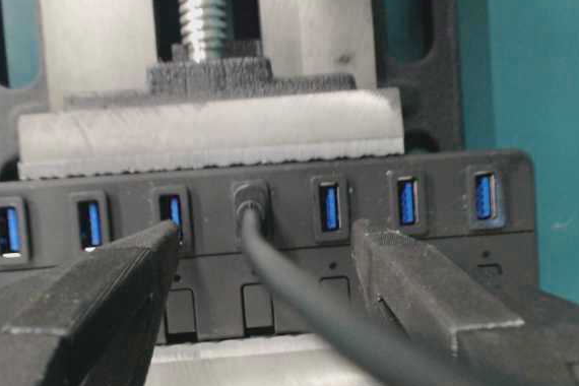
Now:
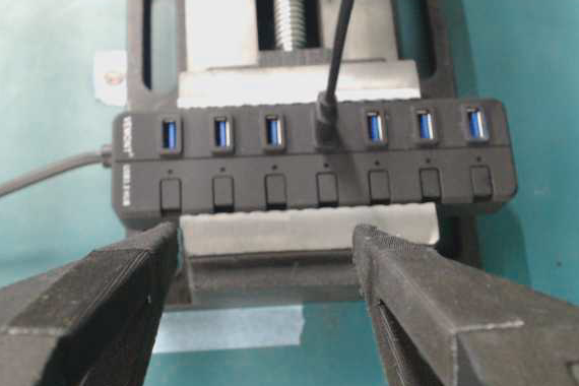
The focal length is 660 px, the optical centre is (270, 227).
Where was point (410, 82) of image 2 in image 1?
[390, 128]
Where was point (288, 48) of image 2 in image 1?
[200, 53]
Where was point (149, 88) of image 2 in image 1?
[3, 77]
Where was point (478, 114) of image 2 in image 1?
[492, 180]
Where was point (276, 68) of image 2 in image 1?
[177, 105]
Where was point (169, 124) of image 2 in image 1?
[7, 210]
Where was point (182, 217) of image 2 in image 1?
hidden
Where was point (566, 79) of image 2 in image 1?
out of view
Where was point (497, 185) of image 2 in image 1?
hidden
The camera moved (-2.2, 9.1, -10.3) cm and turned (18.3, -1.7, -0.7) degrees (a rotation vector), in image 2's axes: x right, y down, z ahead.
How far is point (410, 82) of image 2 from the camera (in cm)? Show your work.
Same point in image 1: (390, 128)
Lens distortion: small
Without the rotation = (390, 128) rotated by (-18.3, 1.7, 0.7) degrees = (411, 342)
Disparity in y = 342 - 82 = 260 px
Pixels from centre = 342 - 227 = 115 px
Depth = (focal length × move down - pixels from centre × move ahead) / disparity = (660 × 9.1 - 115 × (-10.3)) / 260 = (6006 - (-1184.5)) / 260 = 7190.5 / 260 = 27.7 cm
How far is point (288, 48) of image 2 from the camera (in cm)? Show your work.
Same point in image 1: (200, 53)
Lens distortion: small
Without the rotation = (200, 53) rotated by (-18.3, 1.7, 0.7) degrees = (223, 267)
Disparity in y = 267 - 48 = 219 px
Pixels from centre = 267 - 227 = 40 px
Depth = (focal length × move down - pixels from centre × move ahead) / disparity = (660 × 9.1 - 40 × (-10.3)) / 219 = (6006 - (-412)) / 219 = 6418 / 219 = 29.3 cm
